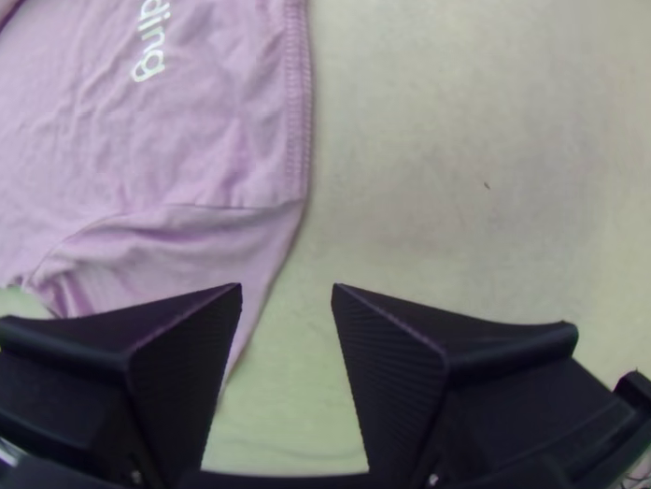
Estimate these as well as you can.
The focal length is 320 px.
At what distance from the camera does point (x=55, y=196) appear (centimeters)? 14.0
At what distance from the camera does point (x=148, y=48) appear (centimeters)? 11.2
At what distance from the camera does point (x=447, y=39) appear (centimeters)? 10.4
